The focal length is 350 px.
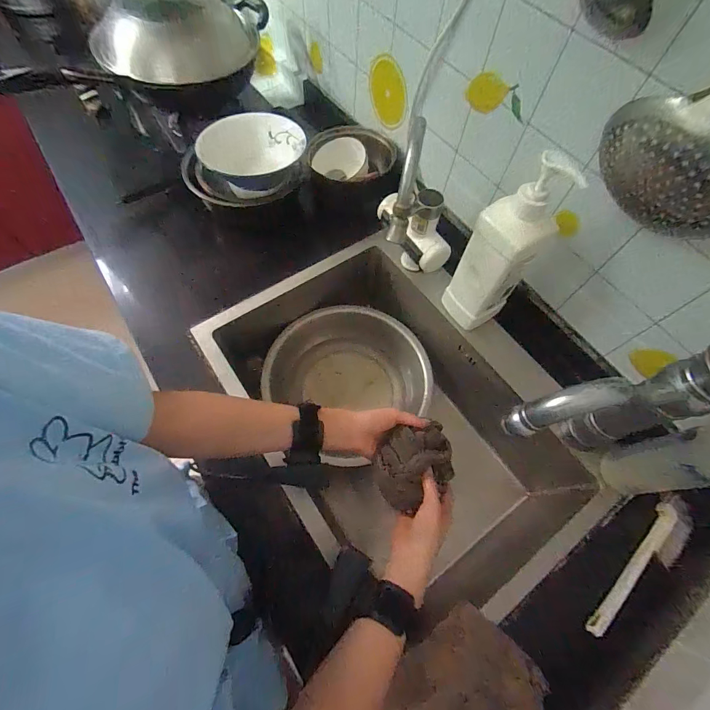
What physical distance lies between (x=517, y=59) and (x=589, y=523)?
0.616 m

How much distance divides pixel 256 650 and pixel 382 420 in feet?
0.966

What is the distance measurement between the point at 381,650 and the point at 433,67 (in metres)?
0.746

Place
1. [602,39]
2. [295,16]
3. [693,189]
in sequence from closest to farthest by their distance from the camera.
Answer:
[693,189]
[602,39]
[295,16]

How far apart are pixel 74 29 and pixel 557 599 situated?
5.589 ft

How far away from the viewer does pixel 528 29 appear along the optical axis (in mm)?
414

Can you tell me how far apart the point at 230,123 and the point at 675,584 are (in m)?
0.979

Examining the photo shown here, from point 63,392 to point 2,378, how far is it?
1.52 inches

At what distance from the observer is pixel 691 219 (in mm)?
338

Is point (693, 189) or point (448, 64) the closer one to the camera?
point (693, 189)

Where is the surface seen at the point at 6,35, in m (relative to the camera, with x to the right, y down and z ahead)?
(-0.996, -0.913, 1.011)

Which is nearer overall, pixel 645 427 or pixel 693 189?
pixel 693 189

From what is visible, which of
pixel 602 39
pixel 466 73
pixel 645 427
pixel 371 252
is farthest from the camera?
pixel 371 252

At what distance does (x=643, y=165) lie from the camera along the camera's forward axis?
340 millimetres

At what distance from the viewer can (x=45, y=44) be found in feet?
3.373

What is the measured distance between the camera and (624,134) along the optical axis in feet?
1.109

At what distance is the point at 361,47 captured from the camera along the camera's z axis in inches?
26.34

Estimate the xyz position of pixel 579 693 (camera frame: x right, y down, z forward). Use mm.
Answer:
(251, 378, 395)

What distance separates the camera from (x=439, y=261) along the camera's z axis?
59.8 centimetres

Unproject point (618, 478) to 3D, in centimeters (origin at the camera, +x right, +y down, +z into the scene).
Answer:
(36.4, 17.1, 48.9)

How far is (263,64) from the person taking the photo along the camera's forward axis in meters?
0.920

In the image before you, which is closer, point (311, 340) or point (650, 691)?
point (650, 691)

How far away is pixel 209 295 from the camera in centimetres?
81.9
